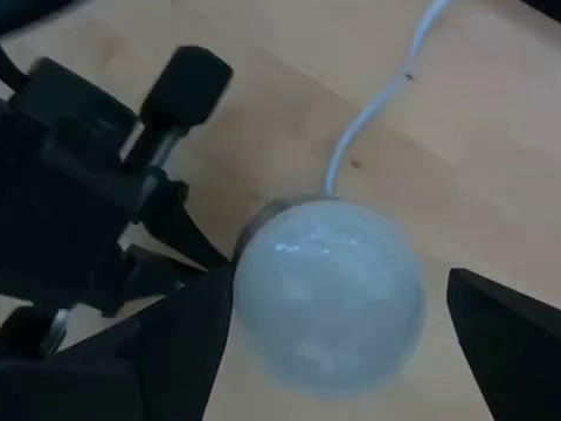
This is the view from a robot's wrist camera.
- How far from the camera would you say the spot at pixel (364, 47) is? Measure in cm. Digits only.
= 25.5
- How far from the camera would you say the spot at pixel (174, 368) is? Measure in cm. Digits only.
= 7.0
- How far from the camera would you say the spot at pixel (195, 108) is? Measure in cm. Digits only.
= 17.4
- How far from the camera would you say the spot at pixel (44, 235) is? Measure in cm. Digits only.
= 11.8
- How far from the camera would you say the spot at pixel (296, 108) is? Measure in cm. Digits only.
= 25.5
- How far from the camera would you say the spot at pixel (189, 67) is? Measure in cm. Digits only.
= 17.3
